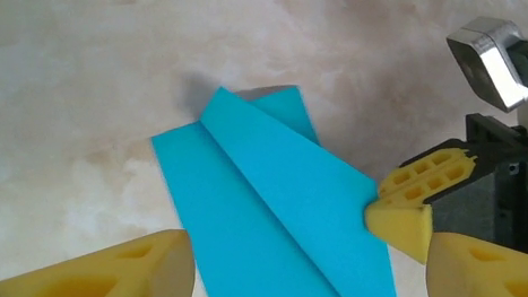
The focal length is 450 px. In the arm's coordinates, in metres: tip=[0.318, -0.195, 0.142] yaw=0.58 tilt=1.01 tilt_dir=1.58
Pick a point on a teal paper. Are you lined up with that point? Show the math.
Teal paper: at (297, 280)
Where the gripper would land if lowered straight down: (109, 249)
Error right in the image: about 0.094 m
Error up in the image: about -0.014 m
Image right, in the arm's axes = (cos(yaw), sin(yaw)) = (cos(0.58), sin(0.58)) = (0.836, 0.548)
Image up, in the arm's axes = (-sin(yaw), cos(yaw)) = (-0.548, 0.836)
Move = error right * image right + error up * image up = 0.094 * (0.836, 0.548) + (-0.014) * (-0.548, 0.836) = (0.086, 0.040) m
New position = tip + move = (0.318, -0.195) + (0.086, 0.040) = (0.404, -0.155) m
Length of the move = sqrt(0.086^2 + 0.040^2) = 0.095 m
Lined up (within 0.02 m)? 0.095 >= 0.02, so no
